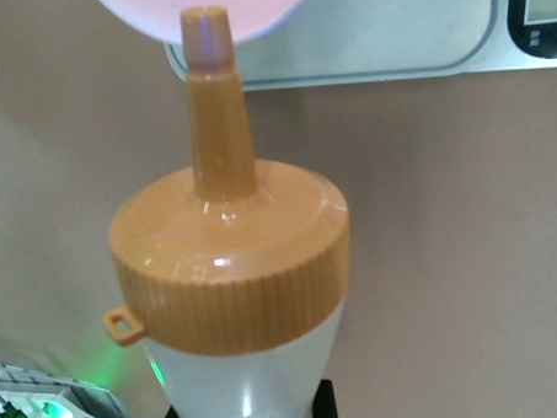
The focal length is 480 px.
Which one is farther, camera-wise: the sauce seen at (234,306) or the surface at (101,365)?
The surface at (101,365), it's more distant.
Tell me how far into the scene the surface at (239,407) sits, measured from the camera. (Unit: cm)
10.0 cm from the camera.
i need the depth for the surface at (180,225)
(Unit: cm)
That's 9.1 cm.
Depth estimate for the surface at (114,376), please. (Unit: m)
Approximately 0.519 m.
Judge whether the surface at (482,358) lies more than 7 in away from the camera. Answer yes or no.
Yes
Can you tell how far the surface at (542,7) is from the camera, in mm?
183 mm from the camera.
